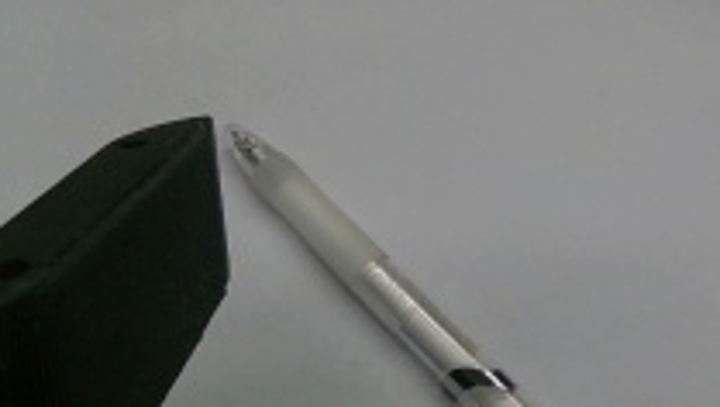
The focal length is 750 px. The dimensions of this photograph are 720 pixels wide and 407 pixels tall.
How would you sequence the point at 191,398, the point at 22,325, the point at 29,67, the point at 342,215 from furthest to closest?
the point at 29,67 > the point at 342,215 > the point at 191,398 > the point at 22,325

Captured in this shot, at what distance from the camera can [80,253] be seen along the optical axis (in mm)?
73

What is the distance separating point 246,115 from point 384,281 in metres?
0.066

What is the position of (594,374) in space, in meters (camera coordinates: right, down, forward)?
(0.058, 0.042, 0.180)

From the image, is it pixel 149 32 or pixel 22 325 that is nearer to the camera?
pixel 22 325

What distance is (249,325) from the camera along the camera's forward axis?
17.9 cm

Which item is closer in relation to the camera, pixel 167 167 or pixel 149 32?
pixel 167 167

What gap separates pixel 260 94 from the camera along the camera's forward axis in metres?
0.218

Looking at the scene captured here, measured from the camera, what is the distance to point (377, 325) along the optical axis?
0.182 m

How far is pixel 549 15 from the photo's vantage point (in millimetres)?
254

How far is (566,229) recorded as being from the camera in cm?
20.4

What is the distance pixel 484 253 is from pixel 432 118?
0.153 feet

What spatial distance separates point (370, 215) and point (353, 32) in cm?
6.9

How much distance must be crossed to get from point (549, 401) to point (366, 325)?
0.153 ft

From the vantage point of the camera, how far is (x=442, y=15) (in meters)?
0.247

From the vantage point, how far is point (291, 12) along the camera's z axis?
0.239m

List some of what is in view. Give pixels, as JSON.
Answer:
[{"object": "clear plastic pen", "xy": [425, 332]}]

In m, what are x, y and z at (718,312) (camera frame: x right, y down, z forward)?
(0.098, 0.030, 0.194)
